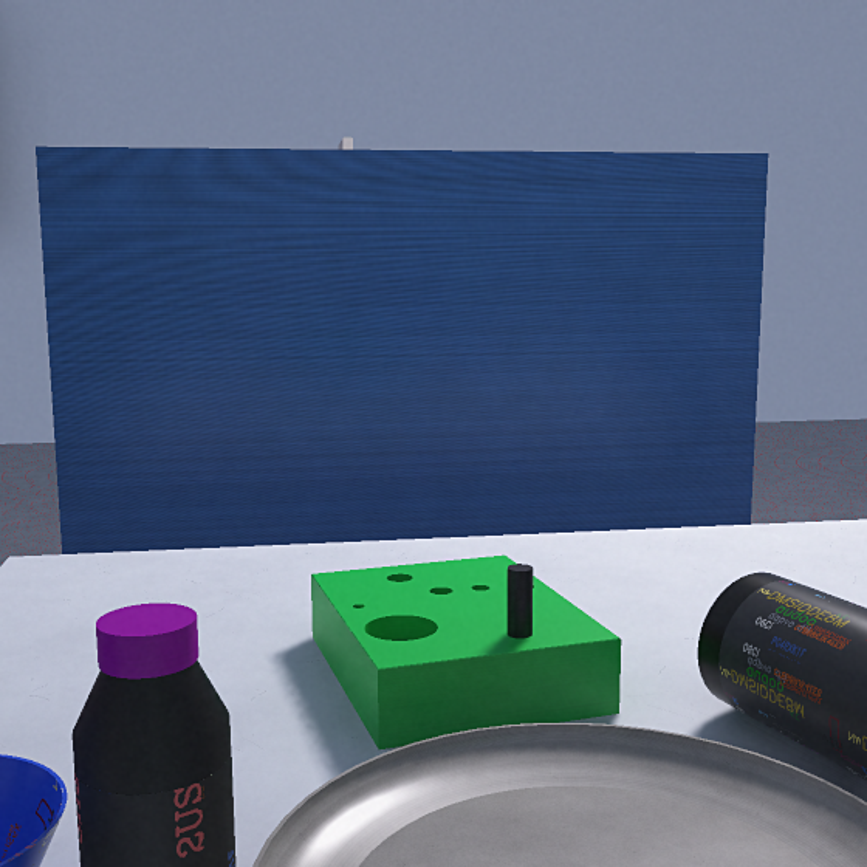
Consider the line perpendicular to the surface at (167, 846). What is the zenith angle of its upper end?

Approximately 90 deg.

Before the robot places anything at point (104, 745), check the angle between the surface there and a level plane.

Approximately 64 deg.

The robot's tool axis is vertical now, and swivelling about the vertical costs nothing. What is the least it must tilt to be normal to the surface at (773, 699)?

Approximately 81 deg.

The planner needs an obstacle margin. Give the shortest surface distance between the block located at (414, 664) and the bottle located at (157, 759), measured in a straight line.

Approximately 127 mm.

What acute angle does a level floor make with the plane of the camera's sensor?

Approximately 80 deg.

